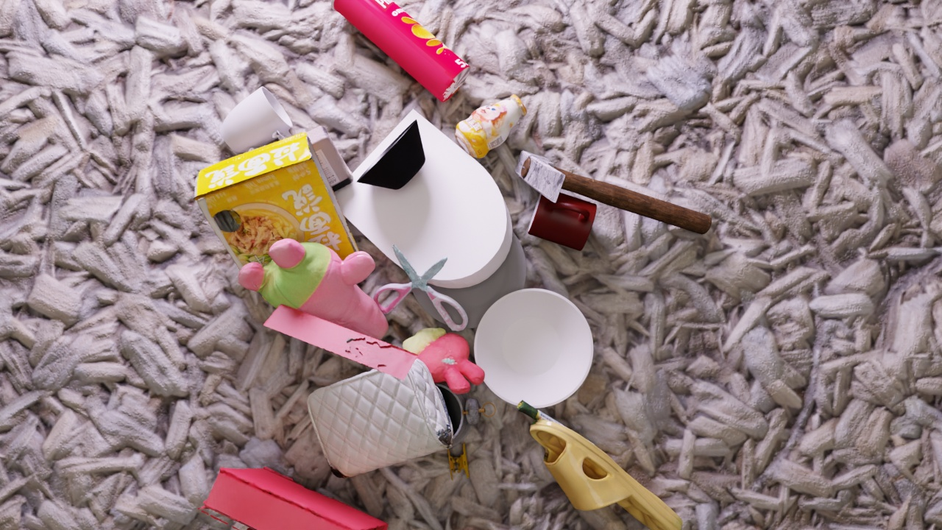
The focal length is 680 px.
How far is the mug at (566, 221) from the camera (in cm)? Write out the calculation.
Endpoints: (535, 210), (591, 229)
Actual span ≈ 8.6 cm
Apparent span = √((591 - 535)² + (229 - 210)²) = 59 px
Depth = focal length × actual span / apparent span = 680 × 8.6 / 59 = 99.1 cm
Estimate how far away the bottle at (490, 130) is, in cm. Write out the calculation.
Endpoints: (461, 147), (522, 102)
Actual span ≈ 11.3 cm
Apparent span = √((522 - 461)² + (147 - 102)²) = 76 px
Depth = focal length × actual span / apparent span = 680 × 11.3 / 76 = 101.1 cm
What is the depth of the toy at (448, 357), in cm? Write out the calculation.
Endpoints: (424, 328), (477, 385)
Actual span ≈ 11.3 cm
Apparent span = √((477 - 424)² + (385 - 328)²) = 78 px
Depth = focal length × actual span / apparent span = 680 × 11.3 / 78 = 98.5 cm
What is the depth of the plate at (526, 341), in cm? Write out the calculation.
Endpoints: (473, 348), (593, 348)
Actual span ≈ 17.9 cm
Apparent span = 593 - 473 = 120 px
Depth = focal length × actual span / apparent span = 680 × 17.9 / 120 = 101.4 cm
